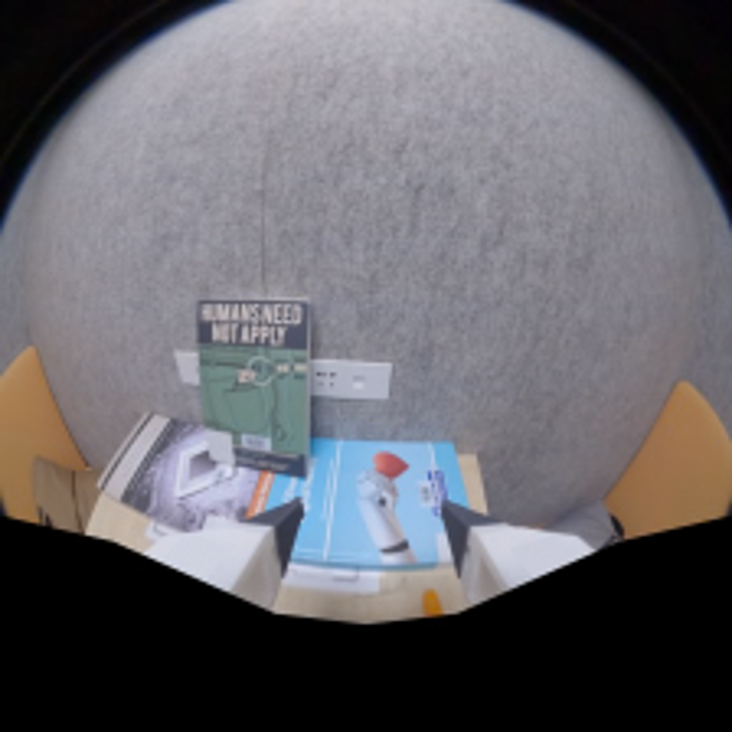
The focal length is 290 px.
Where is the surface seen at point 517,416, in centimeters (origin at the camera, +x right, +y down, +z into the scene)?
(22.1, 7.1, 37.1)

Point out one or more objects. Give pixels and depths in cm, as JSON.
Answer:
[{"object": "wall socket", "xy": [351, 380], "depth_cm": 34.4}, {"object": "booklet", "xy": [383, 491], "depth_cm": 31.7}, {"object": "magazine", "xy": [171, 465], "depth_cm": 31.1}, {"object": "book", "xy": [253, 387], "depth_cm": 30.5}]

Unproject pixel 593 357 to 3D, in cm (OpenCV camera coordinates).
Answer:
(33.4, -1.5, 32.1)

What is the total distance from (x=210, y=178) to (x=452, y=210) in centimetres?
26.6

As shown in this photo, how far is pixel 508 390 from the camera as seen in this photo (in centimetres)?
35.0

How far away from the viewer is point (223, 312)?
0.940ft

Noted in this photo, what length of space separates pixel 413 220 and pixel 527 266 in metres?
0.14

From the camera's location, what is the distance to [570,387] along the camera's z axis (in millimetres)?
346

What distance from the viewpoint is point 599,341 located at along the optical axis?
308 mm

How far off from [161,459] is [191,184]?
1.203 ft

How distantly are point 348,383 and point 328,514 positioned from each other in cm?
15.7

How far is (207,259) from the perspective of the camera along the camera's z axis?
276 millimetres

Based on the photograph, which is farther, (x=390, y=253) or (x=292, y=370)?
(x=292, y=370)

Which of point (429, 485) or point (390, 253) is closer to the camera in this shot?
point (390, 253)

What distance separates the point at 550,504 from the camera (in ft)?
1.66

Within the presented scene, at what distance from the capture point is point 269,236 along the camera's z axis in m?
0.27

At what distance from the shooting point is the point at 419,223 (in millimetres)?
257
